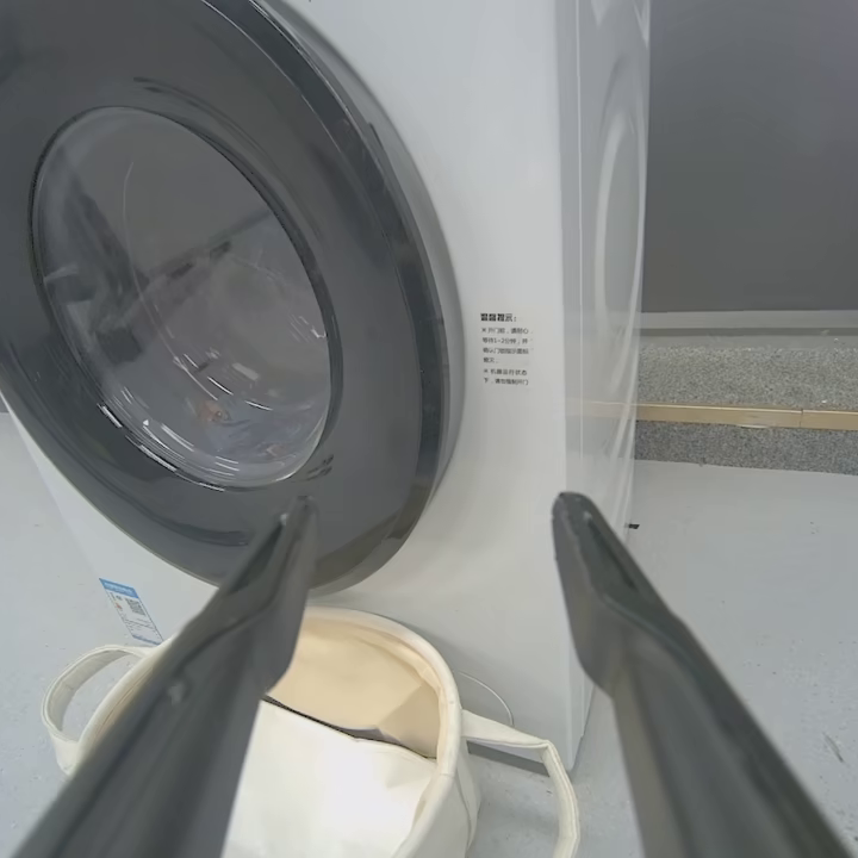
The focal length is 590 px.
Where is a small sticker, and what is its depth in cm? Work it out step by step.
Position in the image: (504, 331)
Endpoints: (506, 312), (506, 387)
Size in pixels = 387 - 312 = 75 px
Real size ≈ 4.9 cm
Distance from the camera = focal length · real size / size in pixels = 590 · 4.9 / 75 = 38.5 cm
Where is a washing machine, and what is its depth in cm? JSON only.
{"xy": [287, 200], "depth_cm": 35.1}
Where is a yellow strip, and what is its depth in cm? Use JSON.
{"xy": [853, 421], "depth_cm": 93.6}
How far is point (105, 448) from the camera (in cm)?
56.5
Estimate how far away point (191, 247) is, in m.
0.47
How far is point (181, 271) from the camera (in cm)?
48.7
